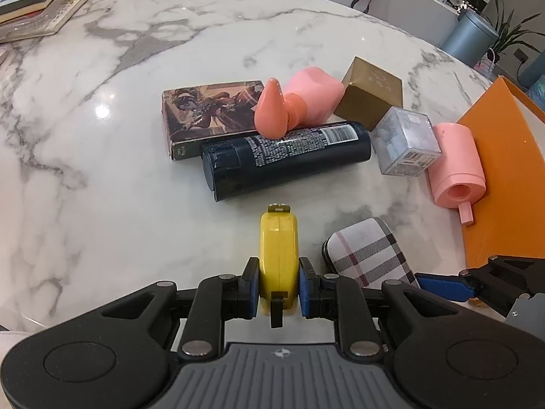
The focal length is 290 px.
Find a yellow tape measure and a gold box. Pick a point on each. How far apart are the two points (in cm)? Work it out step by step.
Yellow tape measure: at (279, 248), depth ≈ 13.9 cm
Gold box: at (370, 91), depth ≈ 23.9 cm
Offset in the image plane ≈ 14.6 cm
Depth offset = 23.9 − 13.9 = 10.0 cm
Straight-line distance = √(offset in the image plane² + depth offset²) = √(14.6² + 10.0²) = 17.7 cm
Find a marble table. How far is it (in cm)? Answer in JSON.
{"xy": [70, 171], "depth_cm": 17.7}
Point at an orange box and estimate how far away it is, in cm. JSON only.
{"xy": [510, 179], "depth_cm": 20.2}
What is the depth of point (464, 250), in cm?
24.0
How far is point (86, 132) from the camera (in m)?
0.20
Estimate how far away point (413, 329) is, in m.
0.06
